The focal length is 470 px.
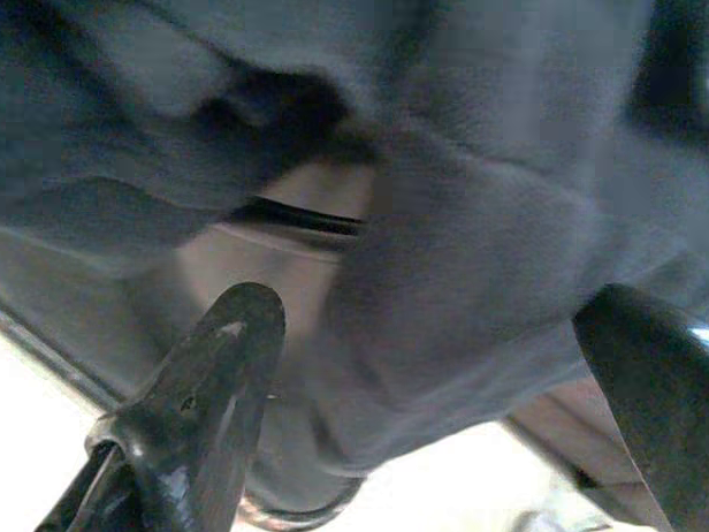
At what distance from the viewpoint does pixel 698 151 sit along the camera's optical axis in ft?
0.308

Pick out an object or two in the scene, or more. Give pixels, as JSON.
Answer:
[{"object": "thin black bar", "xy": [299, 218]}]

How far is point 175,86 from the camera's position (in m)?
0.065

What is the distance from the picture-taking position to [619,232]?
9.2 cm

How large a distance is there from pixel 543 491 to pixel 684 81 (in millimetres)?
1027

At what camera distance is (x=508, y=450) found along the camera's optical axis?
93.9cm

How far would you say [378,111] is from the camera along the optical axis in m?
0.067

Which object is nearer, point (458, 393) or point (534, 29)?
point (534, 29)

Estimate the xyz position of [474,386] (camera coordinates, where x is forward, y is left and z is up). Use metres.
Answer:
(0.114, -0.029, -0.029)

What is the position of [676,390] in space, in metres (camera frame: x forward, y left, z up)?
(0.072, -0.050, -0.020)

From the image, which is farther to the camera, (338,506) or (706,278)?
(338,506)

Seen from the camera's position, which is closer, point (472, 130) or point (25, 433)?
point (472, 130)

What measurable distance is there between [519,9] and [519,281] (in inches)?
1.78

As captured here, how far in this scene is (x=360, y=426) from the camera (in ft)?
0.454

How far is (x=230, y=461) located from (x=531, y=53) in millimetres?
72

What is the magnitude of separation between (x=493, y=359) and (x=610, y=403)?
2.3cm

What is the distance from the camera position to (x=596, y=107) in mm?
75

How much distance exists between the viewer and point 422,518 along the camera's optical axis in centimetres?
79.2
